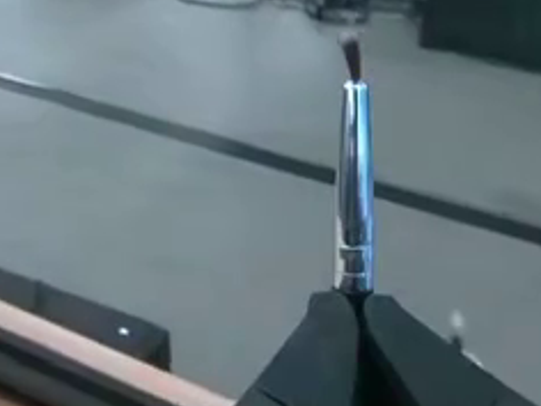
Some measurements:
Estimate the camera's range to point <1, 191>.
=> 1870 millimeters
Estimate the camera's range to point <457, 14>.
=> 2526 millimeters
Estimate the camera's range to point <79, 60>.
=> 2448 millimeters
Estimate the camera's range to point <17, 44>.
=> 2527 millimeters
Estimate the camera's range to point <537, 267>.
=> 1687 millimeters
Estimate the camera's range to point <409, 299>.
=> 1596 millimeters
